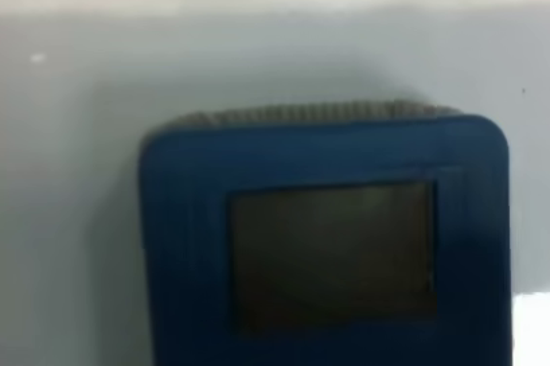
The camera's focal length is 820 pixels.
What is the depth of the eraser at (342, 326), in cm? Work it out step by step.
Real size ~ 5.4 cm
Edges: (151, 330), (510, 324)
Size in pixels = sqrt((510 - 151)**2 + (330 - 324)**2) = 359 px
Depth = focal length * real size / size in pixels = 820 * 5.4 / 359 = 12.3 cm
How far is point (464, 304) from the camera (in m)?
0.123
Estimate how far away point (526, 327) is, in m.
0.158
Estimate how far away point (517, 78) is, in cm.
15.1
